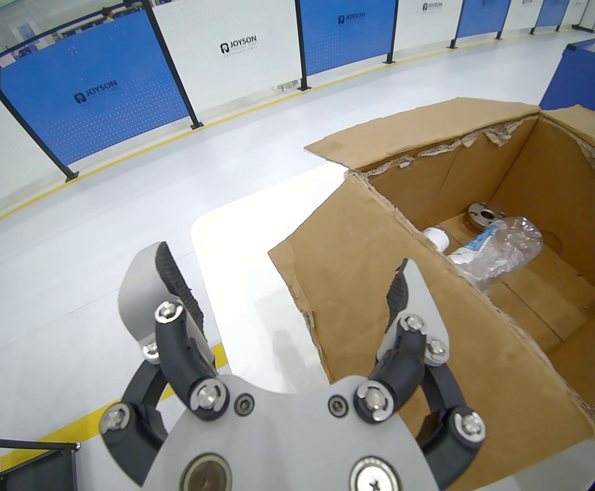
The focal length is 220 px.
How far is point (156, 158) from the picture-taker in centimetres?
213.8

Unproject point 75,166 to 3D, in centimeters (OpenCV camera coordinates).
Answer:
(-223.5, -88.7, 219.1)

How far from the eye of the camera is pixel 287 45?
2406mm

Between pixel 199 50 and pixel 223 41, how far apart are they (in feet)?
0.863

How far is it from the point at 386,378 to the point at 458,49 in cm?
540.6

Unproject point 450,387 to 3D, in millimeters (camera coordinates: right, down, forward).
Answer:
(56, 47, 73)

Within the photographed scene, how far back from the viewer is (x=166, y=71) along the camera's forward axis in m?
2.060

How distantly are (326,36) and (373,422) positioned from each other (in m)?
3.636

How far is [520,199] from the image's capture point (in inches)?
13.25

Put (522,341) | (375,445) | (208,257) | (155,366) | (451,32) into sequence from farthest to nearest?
(451,32) → (208,257) → (522,341) → (155,366) → (375,445)

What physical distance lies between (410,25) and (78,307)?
4907 mm

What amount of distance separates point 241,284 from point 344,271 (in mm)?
190

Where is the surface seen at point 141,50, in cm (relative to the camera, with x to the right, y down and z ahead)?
(-133.7, -181.7, 186.7)

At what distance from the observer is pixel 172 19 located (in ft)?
5.976

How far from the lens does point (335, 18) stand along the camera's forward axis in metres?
2.447

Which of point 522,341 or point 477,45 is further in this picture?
point 477,45

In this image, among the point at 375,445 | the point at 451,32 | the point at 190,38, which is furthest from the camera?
the point at 451,32

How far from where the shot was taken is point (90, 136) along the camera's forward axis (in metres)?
2.089

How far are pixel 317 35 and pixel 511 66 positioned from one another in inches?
108.08

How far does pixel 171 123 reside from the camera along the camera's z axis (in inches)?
95.65

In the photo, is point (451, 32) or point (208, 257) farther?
point (451, 32)

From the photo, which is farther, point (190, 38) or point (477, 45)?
point (477, 45)

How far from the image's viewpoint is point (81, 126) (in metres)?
2.002
